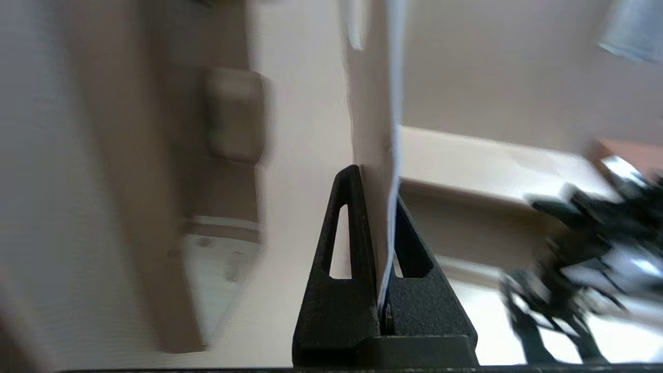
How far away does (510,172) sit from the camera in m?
1.284

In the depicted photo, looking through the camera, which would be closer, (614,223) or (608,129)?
(614,223)

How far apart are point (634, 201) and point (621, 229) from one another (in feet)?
0.154

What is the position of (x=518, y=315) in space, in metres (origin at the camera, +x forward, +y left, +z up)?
(0.640, -0.357, -0.241)

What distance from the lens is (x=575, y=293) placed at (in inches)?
23.20

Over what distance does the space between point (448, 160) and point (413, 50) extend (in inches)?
19.17

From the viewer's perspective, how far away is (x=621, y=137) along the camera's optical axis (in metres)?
1.387

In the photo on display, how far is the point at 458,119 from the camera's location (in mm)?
1514

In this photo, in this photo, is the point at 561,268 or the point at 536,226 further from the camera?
the point at 536,226

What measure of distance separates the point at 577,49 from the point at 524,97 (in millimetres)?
231

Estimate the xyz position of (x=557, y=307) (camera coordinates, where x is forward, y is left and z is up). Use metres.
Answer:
(0.613, -0.413, -0.217)

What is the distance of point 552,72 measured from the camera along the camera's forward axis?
1313 mm

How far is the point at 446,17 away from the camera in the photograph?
130.4 cm

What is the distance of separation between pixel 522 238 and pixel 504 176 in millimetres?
465

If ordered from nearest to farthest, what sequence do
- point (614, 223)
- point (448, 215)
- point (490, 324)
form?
point (614, 223)
point (490, 324)
point (448, 215)

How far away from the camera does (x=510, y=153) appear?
1438 mm

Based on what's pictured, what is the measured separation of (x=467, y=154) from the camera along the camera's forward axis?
1389mm

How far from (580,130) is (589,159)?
0.422 feet

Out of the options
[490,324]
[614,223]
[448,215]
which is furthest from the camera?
[448,215]

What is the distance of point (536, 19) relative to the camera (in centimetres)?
123.0

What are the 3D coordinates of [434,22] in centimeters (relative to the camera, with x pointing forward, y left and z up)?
(132.4, -40.2, 66.5)

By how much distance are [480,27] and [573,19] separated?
12.27 inches

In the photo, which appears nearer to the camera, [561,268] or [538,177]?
[561,268]
